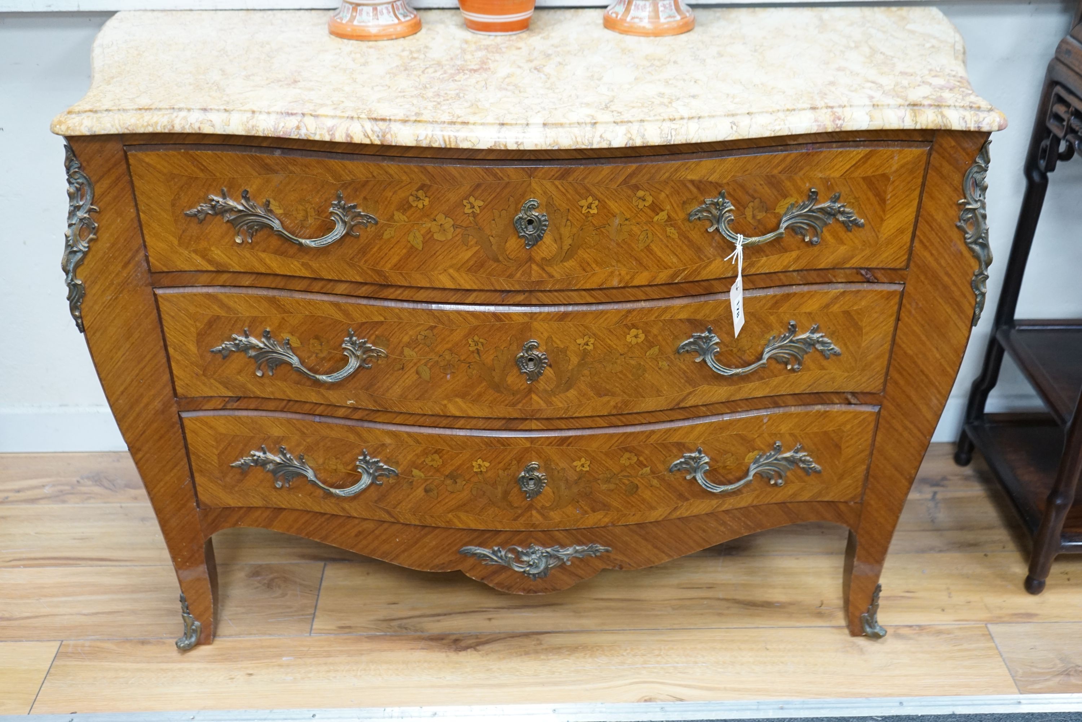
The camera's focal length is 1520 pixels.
Find the depth of the marble top located at (526, 78). Measure in m.
=> 1.94
How far off is the top drawer located at (491, 197) from whoever took this picture? Measure in m.
=> 1.87
Looking at this photo, what's the depth of the bottom drawer located at (530, 465)? Measure in m.
=> 2.07
Find the distance between the paper auction tag located at (737, 287) and the marble top located at (526, 78). Measure in m.
=> 0.38
